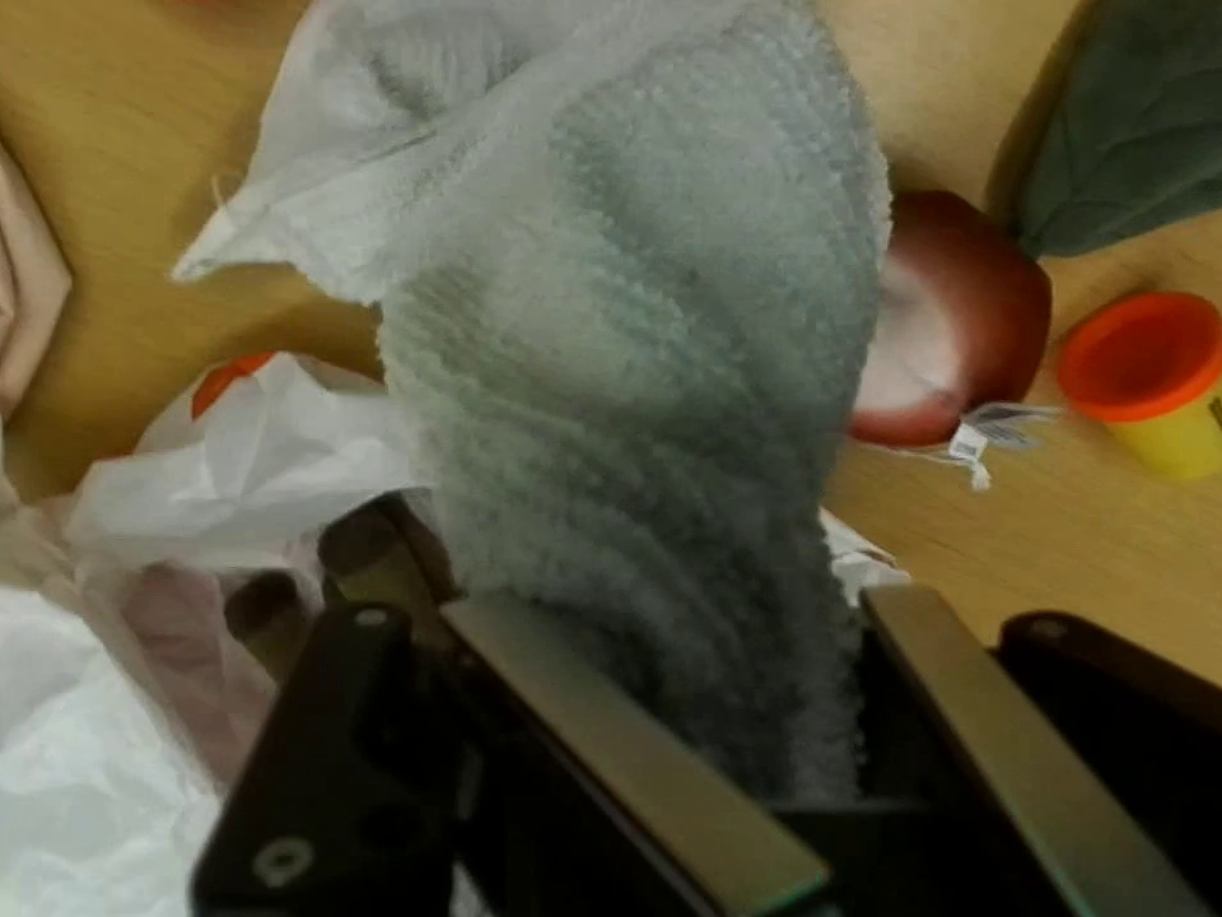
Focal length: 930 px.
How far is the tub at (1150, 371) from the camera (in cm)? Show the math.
True size ≈ 6.4 cm
Edges: (1131, 294), (1168, 474)
Size in the image = √((1168 − 1131)² + (474 − 294)²) = 184 px
Depth = focal length × true size ÷ size in the image = 930 × 6.4 ÷ 184 = 32.3 cm
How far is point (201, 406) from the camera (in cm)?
33.2
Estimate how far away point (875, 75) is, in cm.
29.3
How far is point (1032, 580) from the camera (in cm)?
40.4
